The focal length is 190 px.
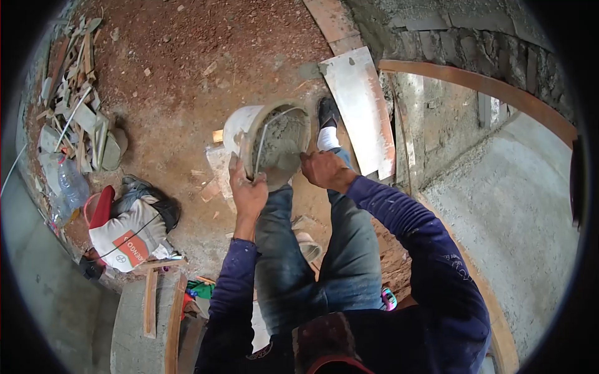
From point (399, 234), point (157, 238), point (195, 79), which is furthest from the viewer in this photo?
point (157, 238)

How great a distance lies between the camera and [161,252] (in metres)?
1.236

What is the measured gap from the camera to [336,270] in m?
0.493

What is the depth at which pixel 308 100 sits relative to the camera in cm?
85.4

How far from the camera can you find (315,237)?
1.328 m

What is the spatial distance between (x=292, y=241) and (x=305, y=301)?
0.696ft

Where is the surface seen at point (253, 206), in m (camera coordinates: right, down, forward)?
(-0.077, 0.046, 0.371)

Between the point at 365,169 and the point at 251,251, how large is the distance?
0.924 m

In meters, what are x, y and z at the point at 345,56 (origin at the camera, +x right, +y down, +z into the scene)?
(0.228, -0.551, 0.674)

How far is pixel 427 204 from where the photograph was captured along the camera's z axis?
0.962 metres

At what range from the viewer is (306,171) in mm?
479

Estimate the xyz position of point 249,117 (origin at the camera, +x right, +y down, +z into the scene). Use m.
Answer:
(-0.104, -0.158, 0.432)

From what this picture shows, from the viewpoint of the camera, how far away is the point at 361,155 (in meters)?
1.036

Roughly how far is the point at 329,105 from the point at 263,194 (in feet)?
2.039

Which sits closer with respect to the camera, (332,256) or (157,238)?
(332,256)

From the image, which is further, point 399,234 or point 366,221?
point 366,221

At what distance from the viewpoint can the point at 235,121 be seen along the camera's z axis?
44.4 cm

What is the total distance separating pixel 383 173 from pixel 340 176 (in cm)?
84.6

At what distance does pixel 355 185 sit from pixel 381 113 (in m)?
0.683

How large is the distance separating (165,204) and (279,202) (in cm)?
72.0

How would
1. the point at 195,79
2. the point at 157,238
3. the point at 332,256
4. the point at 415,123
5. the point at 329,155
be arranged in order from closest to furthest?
the point at 329,155 → the point at 332,256 → the point at 195,79 → the point at 157,238 → the point at 415,123

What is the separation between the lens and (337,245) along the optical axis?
0.539 meters

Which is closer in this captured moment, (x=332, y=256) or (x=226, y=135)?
(x=226, y=135)
